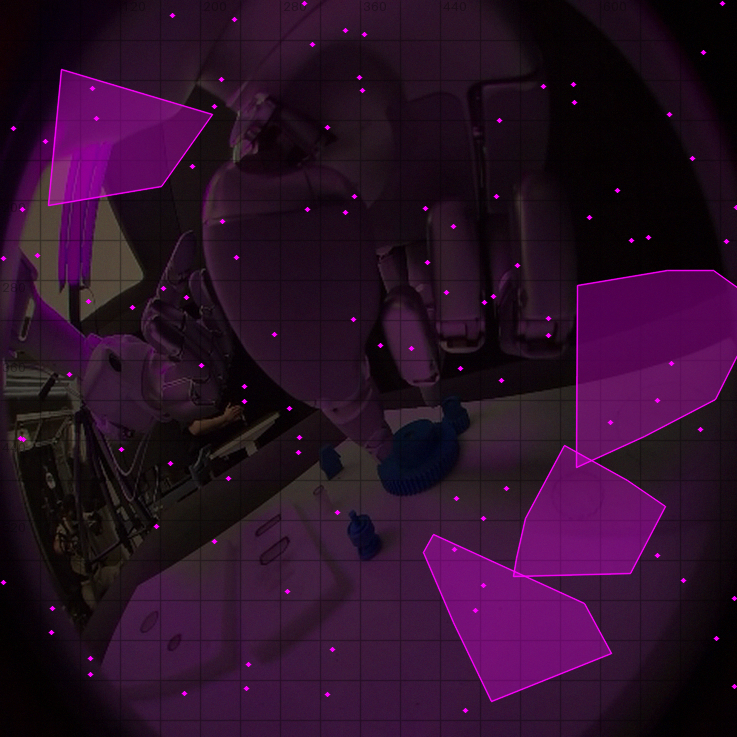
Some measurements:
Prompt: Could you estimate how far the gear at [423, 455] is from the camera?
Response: 0.126 meters.

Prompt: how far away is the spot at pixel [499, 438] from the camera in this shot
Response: 0.117 meters.

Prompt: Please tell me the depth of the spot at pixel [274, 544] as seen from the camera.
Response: 0.113 meters.

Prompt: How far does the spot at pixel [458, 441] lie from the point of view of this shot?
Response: 0.142 meters.

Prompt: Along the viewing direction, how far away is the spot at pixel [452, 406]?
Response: 0.154 meters.

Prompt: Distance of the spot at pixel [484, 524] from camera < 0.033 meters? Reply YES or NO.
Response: NO.

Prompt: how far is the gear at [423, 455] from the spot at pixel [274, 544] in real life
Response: 0.113 meters.

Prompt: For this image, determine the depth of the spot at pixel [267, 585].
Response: 0.080 meters.

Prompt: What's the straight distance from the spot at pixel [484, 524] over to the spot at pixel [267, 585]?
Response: 0.113 meters.

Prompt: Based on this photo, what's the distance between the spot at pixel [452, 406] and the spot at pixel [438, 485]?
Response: 0.057 meters.

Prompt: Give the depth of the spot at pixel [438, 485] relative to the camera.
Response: 0.113 meters.

